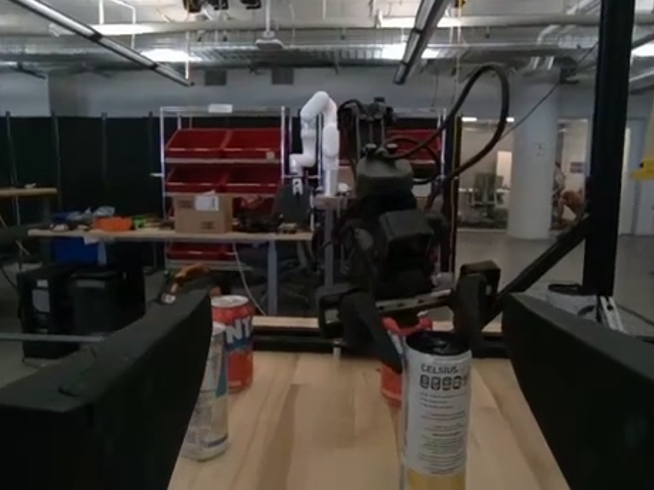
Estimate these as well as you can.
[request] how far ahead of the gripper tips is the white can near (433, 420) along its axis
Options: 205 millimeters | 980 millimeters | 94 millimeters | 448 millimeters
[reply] 205 millimeters
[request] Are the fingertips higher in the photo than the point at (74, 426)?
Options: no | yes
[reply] yes
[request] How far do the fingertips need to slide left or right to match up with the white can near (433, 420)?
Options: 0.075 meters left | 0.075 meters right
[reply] 0.075 meters right
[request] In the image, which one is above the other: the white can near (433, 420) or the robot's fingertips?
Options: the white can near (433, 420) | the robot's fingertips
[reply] the robot's fingertips
